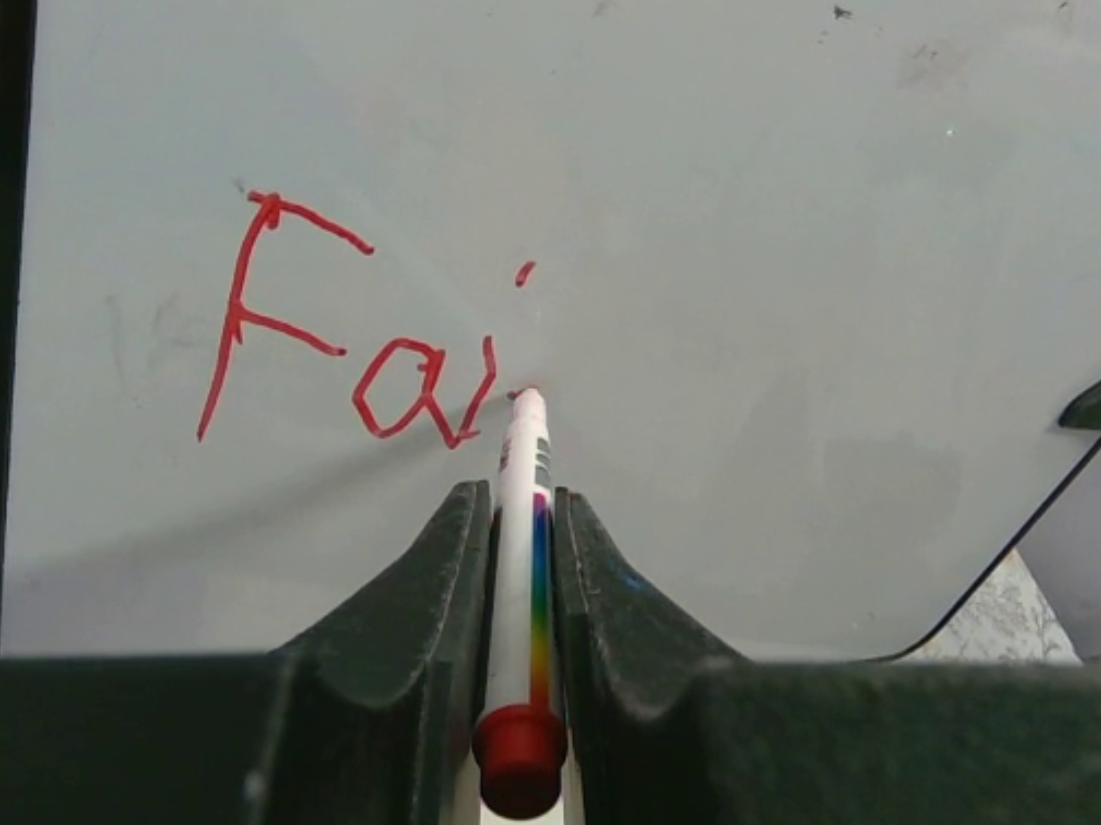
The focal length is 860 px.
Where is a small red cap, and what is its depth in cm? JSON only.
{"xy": [521, 740], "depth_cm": 8.8}
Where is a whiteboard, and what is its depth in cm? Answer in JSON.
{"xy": [857, 166], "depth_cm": 21.1}
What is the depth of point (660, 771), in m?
0.048
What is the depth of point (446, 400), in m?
0.205
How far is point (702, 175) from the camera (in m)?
0.193
